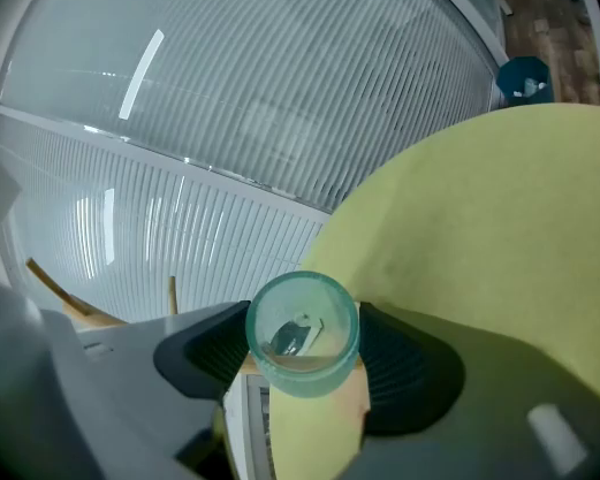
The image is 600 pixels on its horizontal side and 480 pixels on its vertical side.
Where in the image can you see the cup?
[302,334]

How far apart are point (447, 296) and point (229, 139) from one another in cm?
46.9

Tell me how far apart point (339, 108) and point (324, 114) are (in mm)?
43

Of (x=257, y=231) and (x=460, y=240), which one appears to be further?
(x=257, y=231)

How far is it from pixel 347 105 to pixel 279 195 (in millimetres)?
288

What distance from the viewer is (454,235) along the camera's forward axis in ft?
0.457

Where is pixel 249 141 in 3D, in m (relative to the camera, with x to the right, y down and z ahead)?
(-0.120, -0.226, 0.356)

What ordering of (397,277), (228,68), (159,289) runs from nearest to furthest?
(397,277)
(228,68)
(159,289)

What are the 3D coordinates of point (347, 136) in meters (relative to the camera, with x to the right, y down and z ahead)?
(0.120, -0.264, 0.387)

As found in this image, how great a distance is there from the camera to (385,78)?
0.322m

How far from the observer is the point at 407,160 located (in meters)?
0.215

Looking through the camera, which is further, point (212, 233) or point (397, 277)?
point (212, 233)

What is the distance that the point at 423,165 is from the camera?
7.33 inches

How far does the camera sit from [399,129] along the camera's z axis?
1.296 feet

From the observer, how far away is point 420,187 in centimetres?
18.7

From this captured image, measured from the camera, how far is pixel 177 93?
27.0 centimetres

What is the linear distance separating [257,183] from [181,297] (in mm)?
448

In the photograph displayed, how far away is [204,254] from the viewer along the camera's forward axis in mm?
470
